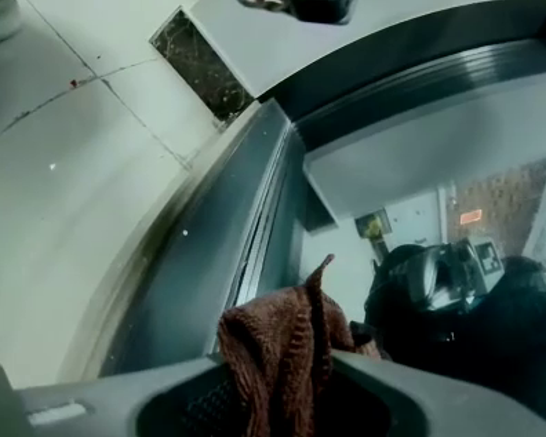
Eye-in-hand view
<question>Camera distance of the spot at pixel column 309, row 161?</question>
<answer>56.7 cm</answer>
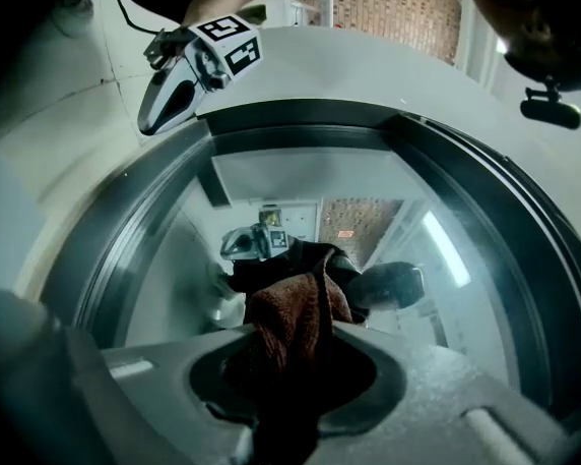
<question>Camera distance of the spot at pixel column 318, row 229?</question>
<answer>238.2 cm</answer>
